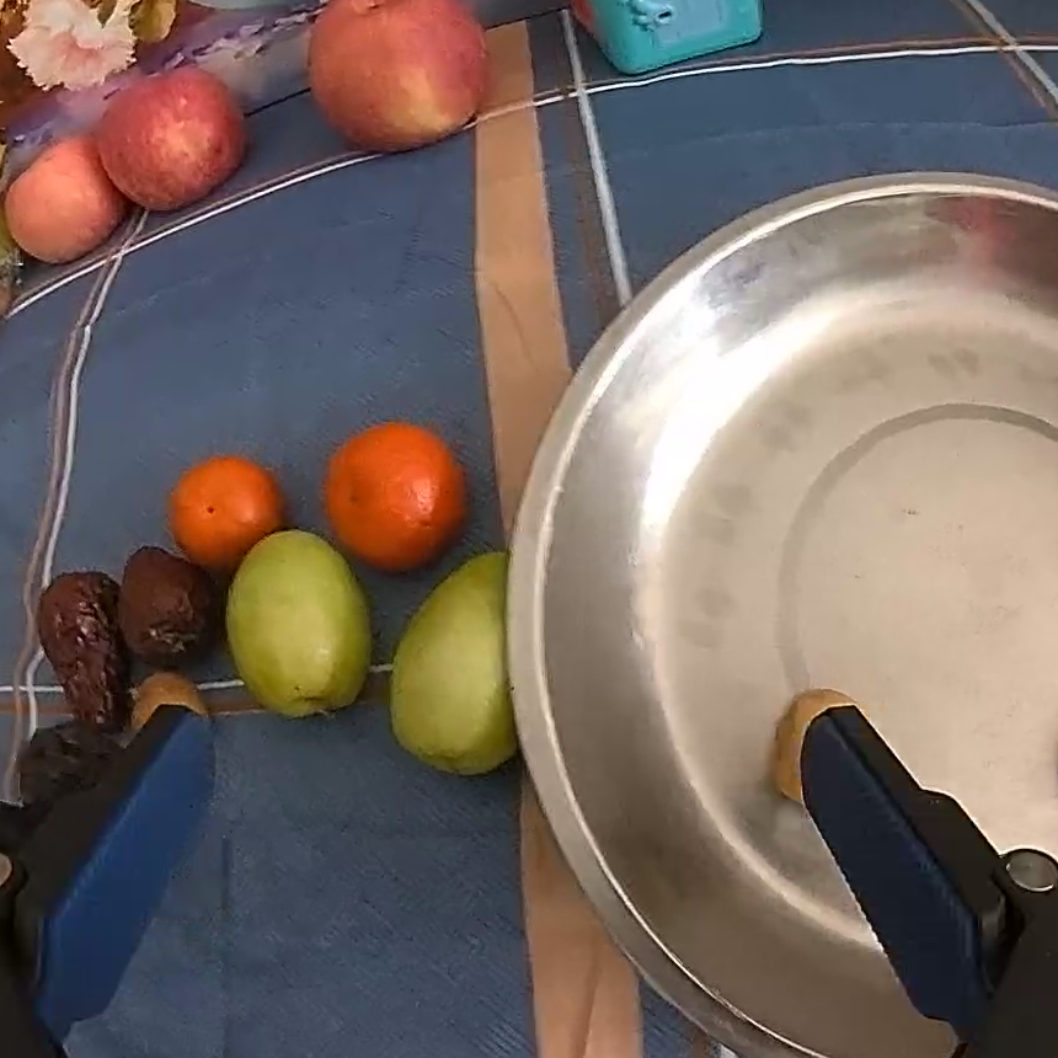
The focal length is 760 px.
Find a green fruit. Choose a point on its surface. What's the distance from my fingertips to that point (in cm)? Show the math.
Where the fingertips would meet: at (509, 710), depth ~ 12.9 cm
Green fruit: at (297, 610), depth ~ 18.1 cm
Ahead = object depth - fingertip depth = 18.1 - 12.9 = 5.2 cm
Right of the fingertips ~ -5.2 cm
Down from the fingertips ~ -1.0 cm
Total distance = sqrt(ahead**2 + right**2 + down**2) = sqrt(5.2**2 + (-5.2)**2 + (-1.0)**2) = 7.4 cm
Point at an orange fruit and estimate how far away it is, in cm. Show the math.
Pixel: (393, 493)
Edges: (394, 423), (394, 571)
Span in the image = 571 - 423 = 148 px
Actual span ~ 3.9 cm
Distance from the camera = focal length * actual span / span in the image = 760 * 3.9 / 148 = 20.0 cm
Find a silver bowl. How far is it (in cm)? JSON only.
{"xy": [952, 454], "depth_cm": 17.7}
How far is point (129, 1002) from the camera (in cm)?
17.8
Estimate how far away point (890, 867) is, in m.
0.075
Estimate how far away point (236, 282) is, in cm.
28.7
